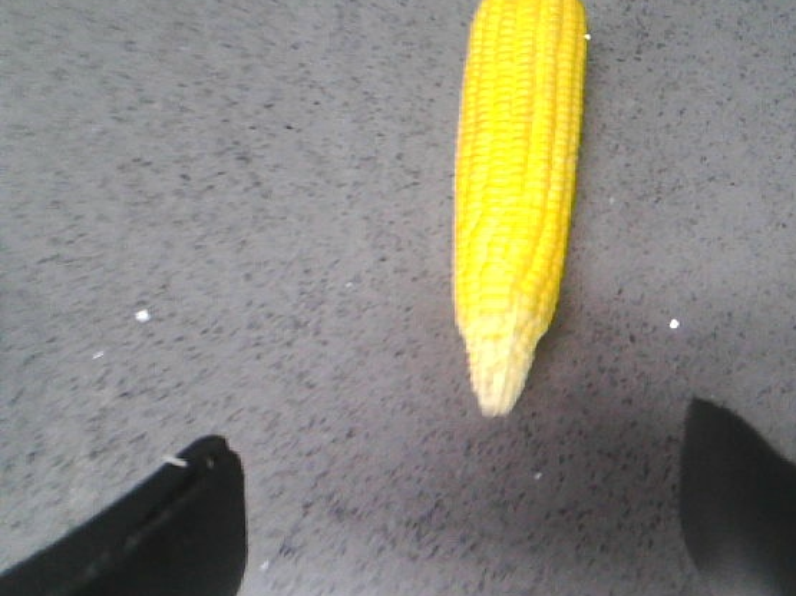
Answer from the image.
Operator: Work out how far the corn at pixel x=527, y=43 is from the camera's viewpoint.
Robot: Maybe 29 centimetres.
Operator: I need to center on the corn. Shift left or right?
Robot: Confirmed: right.
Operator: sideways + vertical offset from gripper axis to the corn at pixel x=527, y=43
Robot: Shift 2 centimetres right and 6 centimetres up.
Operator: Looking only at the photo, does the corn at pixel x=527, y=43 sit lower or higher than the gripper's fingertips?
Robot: The corn at pixel x=527, y=43 is higher in the photo.
